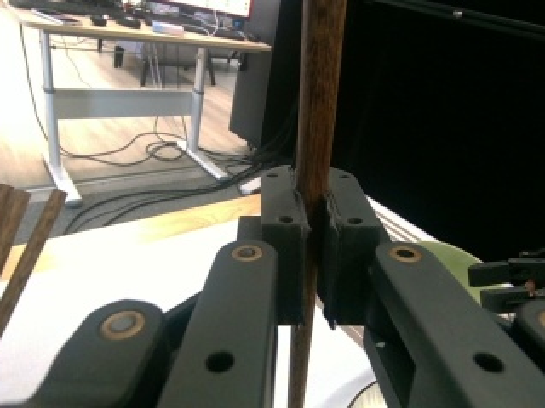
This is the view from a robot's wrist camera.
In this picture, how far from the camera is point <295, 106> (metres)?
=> 1.91 meters.
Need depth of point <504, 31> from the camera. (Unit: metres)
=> 1.15 meters.
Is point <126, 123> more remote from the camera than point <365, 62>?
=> Yes.
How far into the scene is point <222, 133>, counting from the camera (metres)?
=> 2.72 meters.
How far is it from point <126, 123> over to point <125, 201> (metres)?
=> 1.01 meters.
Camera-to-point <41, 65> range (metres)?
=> 1.56 meters.
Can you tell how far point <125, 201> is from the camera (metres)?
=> 1.71 meters.
